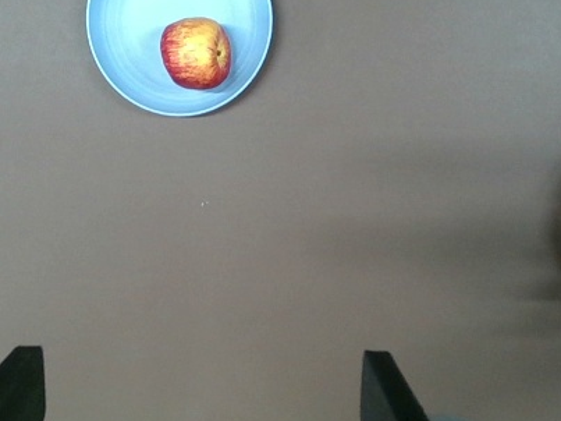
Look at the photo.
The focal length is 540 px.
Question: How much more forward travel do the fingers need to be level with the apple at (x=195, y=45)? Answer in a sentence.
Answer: Depth-wise, along the approach, the apple at (x=195, y=45) lies in front of the fingers by 37.7 centimeters.

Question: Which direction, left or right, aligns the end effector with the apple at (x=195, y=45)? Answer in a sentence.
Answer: To line up with the apple at (x=195, y=45), the gripper must shift left.

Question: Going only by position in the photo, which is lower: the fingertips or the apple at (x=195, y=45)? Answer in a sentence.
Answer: The fingertips are lower in the photo.

